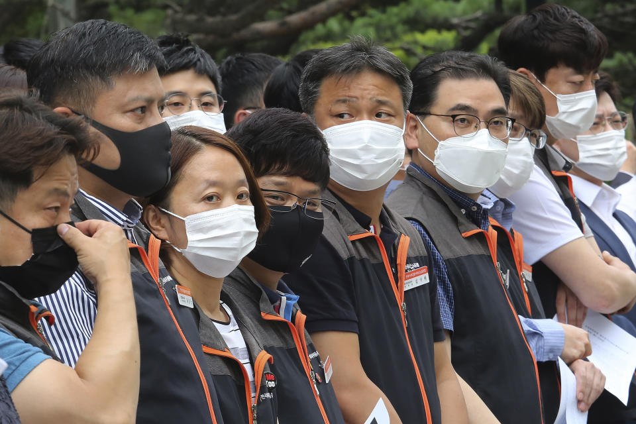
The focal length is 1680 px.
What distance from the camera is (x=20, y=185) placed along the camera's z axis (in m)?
4.11

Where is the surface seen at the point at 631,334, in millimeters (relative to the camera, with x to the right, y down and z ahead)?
(1734, 681, 9312)

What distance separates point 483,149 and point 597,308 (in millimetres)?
1325

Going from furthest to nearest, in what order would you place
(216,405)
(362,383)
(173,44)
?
1. (173,44)
2. (362,383)
3. (216,405)

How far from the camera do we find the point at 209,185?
5.63m

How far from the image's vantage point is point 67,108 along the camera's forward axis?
547 cm

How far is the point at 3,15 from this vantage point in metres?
20.3

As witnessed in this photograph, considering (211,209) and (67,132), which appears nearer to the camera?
(67,132)

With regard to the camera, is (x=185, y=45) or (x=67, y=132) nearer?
(x=67, y=132)

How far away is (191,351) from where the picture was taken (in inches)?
193

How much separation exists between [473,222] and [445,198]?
0.22m

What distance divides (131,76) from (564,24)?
16.4 feet

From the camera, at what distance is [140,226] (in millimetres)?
5555

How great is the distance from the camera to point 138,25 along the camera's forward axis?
60.6 feet

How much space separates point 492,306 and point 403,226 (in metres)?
0.63

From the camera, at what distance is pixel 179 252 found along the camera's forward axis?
5.62 meters

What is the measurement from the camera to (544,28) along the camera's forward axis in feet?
33.4

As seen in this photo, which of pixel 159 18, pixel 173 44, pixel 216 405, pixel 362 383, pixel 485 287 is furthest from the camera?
pixel 159 18

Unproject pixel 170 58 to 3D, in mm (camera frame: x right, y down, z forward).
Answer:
(-783, -814, 8930)

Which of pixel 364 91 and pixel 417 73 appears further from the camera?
pixel 417 73

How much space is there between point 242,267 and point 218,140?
591 mm

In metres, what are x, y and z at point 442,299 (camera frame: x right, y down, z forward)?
(0.54, 0.38, 7.34)

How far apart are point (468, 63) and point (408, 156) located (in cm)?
290
